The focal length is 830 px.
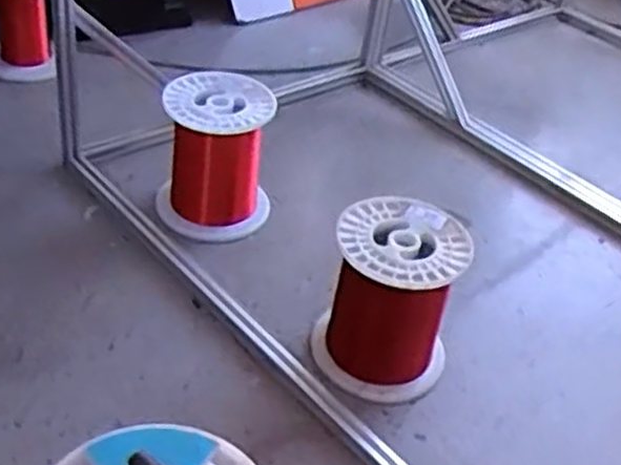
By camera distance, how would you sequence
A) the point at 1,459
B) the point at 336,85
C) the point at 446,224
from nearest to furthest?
1. the point at 1,459
2. the point at 446,224
3. the point at 336,85

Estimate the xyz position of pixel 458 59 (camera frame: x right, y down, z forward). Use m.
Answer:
(0.367, -0.430, 2.074)

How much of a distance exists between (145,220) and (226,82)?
0.952 feet

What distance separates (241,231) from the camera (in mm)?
1487

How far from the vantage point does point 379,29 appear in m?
2.034

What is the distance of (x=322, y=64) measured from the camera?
2.060m

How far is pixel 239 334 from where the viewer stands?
1.286 m

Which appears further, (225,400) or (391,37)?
(391,37)

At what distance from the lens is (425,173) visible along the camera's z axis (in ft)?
5.925

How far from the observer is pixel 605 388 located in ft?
4.379

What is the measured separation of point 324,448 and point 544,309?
0.516 metres

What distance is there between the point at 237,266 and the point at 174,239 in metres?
0.131

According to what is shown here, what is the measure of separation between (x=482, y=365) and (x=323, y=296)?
0.944 feet

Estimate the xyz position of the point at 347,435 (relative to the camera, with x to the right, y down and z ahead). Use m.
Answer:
(0.052, 0.288, 1.181)

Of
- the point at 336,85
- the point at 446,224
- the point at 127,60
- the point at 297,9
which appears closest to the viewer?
the point at 446,224

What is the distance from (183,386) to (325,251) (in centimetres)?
36.2

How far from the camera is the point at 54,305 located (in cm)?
130.6

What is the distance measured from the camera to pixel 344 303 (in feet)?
3.932

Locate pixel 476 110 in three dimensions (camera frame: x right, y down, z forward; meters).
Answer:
(0.383, -0.281, 1.928)

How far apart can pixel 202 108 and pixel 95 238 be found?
0.998ft

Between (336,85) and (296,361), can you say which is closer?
(296,361)

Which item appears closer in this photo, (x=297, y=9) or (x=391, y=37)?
(x=391, y=37)

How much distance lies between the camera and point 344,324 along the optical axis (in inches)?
47.80
